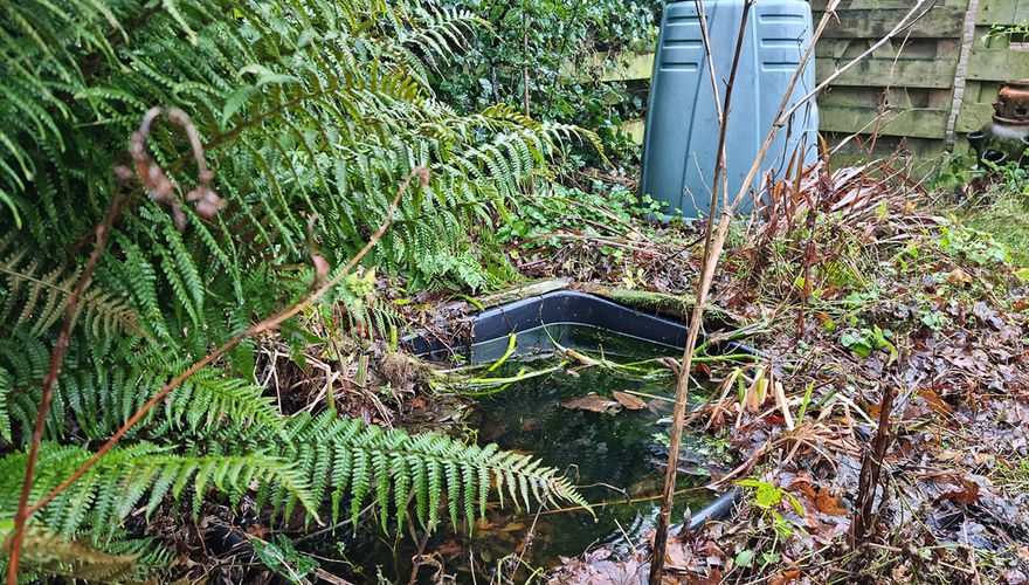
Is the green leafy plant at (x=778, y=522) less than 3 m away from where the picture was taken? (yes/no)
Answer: Yes
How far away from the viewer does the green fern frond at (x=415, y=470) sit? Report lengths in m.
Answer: 1.49
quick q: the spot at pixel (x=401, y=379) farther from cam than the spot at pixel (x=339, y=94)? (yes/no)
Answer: Yes
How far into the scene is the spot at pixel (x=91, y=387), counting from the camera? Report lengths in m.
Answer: 1.42
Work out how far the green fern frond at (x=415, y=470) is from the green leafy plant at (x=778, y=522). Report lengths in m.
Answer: 0.69
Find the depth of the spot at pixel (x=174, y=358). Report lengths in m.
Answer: 1.52
